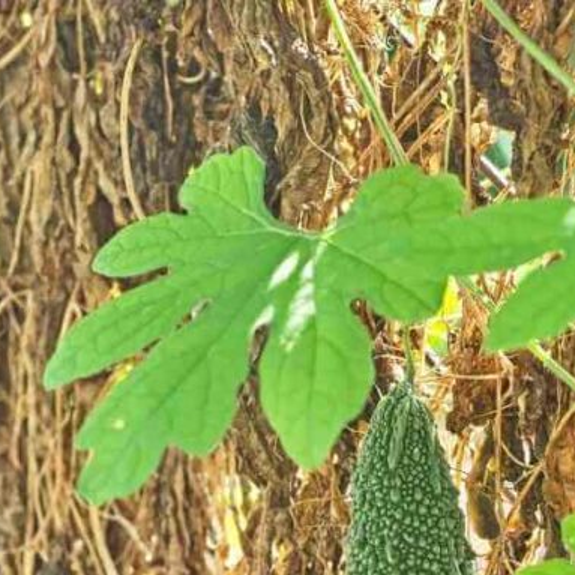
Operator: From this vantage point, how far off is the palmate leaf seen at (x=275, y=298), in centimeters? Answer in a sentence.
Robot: From the lens, the palmate leaf seen at (x=275, y=298) is about 67.9 centimetres away.
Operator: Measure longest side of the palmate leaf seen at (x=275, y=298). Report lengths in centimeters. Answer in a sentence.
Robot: A ruler laid along the palmate leaf seen at (x=275, y=298) would read about 14.2 centimetres.
